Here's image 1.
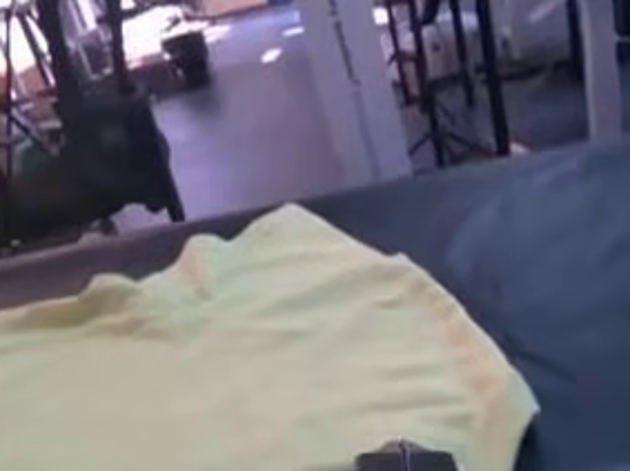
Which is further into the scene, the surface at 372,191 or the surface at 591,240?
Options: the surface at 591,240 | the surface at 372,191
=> the surface at 372,191
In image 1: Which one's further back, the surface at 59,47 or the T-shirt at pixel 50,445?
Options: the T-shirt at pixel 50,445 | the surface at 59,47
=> the surface at 59,47
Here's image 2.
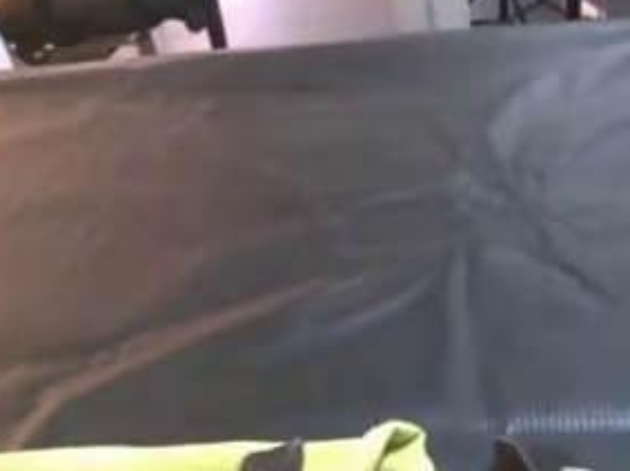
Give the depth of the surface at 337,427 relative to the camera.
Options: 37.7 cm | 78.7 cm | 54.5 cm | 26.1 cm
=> 26.1 cm
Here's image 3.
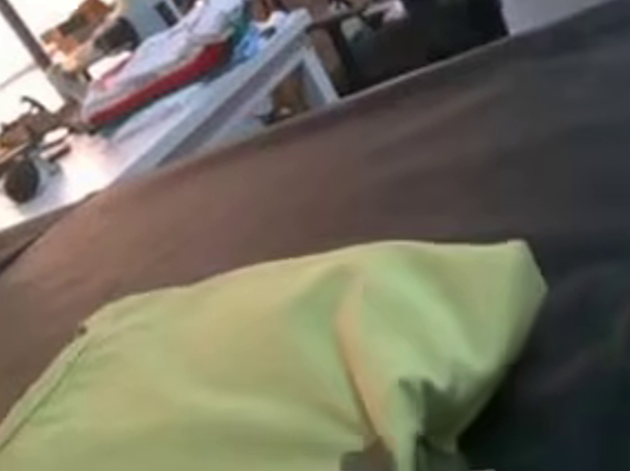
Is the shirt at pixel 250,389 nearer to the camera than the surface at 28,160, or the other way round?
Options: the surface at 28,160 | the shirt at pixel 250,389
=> the shirt at pixel 250,389
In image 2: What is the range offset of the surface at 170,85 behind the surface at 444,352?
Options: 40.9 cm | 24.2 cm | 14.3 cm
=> 24.2 cm
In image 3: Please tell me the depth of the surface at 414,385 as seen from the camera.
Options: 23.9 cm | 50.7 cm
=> 23.9 cm
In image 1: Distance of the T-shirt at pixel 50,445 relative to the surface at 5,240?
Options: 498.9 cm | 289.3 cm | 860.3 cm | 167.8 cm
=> 167.8 cm
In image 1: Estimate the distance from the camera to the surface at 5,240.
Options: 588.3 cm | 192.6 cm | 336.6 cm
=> 192.6 cm
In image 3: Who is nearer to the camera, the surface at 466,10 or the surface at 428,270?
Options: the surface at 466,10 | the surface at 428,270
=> the surface at 428,270
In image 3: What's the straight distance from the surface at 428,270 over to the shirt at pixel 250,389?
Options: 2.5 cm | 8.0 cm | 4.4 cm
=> 8.0 cm
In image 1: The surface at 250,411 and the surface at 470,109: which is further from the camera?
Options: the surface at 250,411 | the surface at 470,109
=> the surface at 470,109
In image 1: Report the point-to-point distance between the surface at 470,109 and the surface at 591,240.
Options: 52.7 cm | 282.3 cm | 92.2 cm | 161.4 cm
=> 282.3 cm
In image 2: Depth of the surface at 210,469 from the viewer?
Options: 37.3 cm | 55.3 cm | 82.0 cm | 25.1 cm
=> 25.1 cm
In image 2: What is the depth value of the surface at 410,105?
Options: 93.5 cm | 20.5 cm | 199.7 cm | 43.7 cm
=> 43.7 cm
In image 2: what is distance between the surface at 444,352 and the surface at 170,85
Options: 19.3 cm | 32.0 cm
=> 32.0 cm
